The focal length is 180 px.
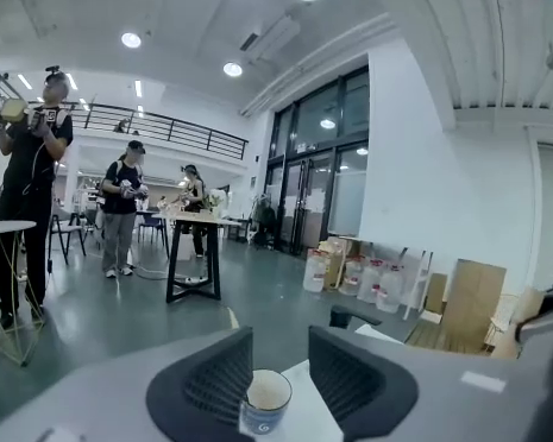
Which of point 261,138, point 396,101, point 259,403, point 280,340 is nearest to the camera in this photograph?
point 259,403

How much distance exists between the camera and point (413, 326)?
1.363 m

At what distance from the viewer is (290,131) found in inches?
204.32

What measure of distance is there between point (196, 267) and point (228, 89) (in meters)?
6.177

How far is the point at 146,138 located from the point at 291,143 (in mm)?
4359

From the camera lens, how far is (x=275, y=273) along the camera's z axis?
274.1 cm

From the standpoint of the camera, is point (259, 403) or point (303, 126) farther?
point (303, 126)

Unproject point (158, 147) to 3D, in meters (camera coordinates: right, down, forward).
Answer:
(-3.608, -2.321, 4.926)

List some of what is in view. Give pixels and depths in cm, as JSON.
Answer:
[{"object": "cup", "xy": [263, 403], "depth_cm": 16.5}]

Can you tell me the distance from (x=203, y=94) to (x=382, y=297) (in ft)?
25.314

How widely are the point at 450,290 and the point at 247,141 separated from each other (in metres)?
7.241

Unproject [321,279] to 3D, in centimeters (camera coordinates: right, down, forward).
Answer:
(58.5, 76.0, 219.6)

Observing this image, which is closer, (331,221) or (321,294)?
(321,294)

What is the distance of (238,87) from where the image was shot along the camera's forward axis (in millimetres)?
5517

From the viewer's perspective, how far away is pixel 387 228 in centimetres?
241.3

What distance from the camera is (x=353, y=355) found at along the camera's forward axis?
0.184ft

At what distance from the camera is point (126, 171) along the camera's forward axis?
5.479ft

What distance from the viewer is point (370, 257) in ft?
7.168
